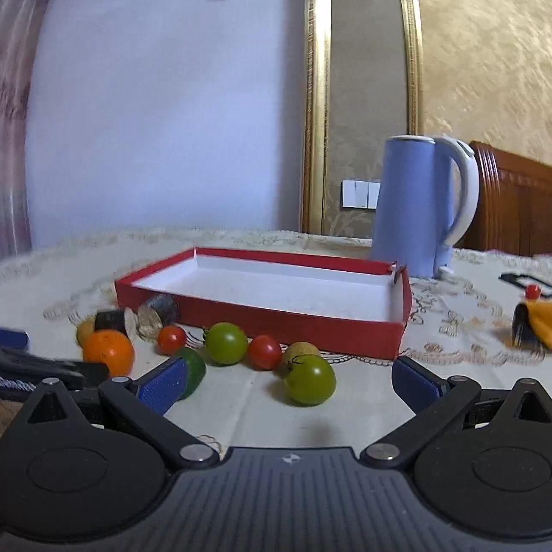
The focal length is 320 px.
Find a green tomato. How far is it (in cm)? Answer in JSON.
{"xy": [310, 379], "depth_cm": 19.8}
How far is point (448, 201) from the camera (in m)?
0.45
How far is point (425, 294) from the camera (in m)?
0.41
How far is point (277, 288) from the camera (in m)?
0.41
